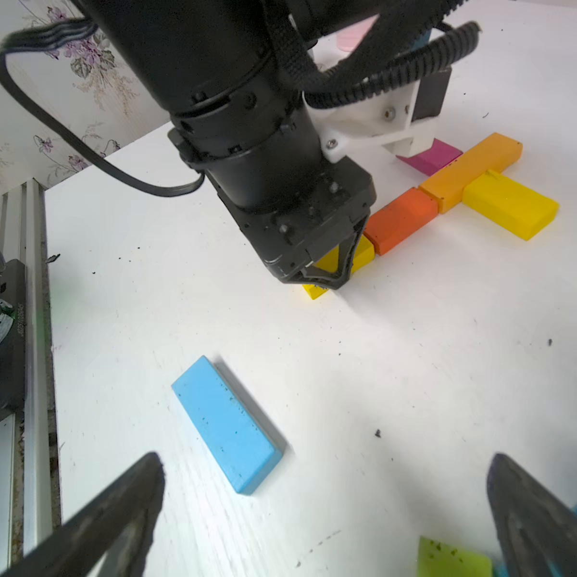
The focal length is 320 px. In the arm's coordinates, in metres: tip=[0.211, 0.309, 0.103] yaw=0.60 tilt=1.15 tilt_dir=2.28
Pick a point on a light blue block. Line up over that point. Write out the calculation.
Light blue block: at (246, 455)
Spot straight below the gripper: (361, 511)
Gap right in the image ~ -0.062 m
Gap up in the image ~ 0.025 m
Image right, in the arm's axes = (cos(yaw), sin(yaw)) = (cos(0.60), sin(0.60)) = (0.825, 0.565)
Image up, in the arm's axes = (-sin(yaw), cos(yaw)) = (-0.565, 0.825)
Move = gap right * image right + gap up * image up = -0.062 * (0.825, 0.565) + 0.025 * (-0.565, 0.825) = (-0.065, -0.014) m
Goal = tip + move = (0.211, 0.309) + (-0.065, -0.014) = (0.146, 0.295) m
Length of the move = sqrt((-0.065)**2 + (-0.014)**2) = 0.066 m
Lined up to begin with (within 0.02 m)? 0.066 >= 0.02, so no
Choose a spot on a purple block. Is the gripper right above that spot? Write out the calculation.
Purple block: at (432, 165)
Spot straight below the gripper: (361, 511)
Gap right in the image ~ 0.085 m
Gap up in the image ~ 0.243 m
Image right, in the arm's axes = (cos(yaw), sin(yaw)) = (cos(0.60), sin(0.60)) = (0.825, 0.565)
Image up, in the arm's axes = (-sin(yaw), cos(yaw)) = (-0.565, 0.825)
Move = gap right * image right + gap up * image up = 0.085 * (0.825, 0.565) + 0.243 * (-0.565, 0.825) = (-0.067, 0.248) m
Goal = tip + move = (0.211, 0.309) + (-0.067, 0.248) = (0.144, 0.557) m
Length of the move = sqrt((-0.067)**2 + 0.248**2) = 0.257 m
Lined up (within 0.02 m)? 0.257 >= 0.02, so no
